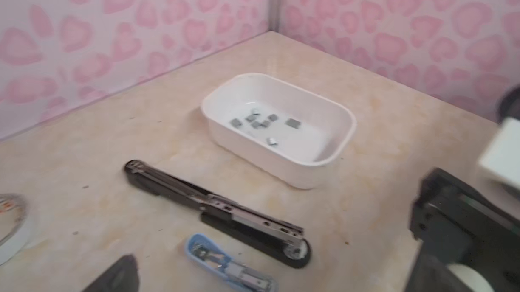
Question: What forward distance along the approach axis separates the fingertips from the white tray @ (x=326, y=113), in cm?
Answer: 39.5

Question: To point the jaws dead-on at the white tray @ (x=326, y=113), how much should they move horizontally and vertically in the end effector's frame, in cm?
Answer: right: 9.9, down: 15.1

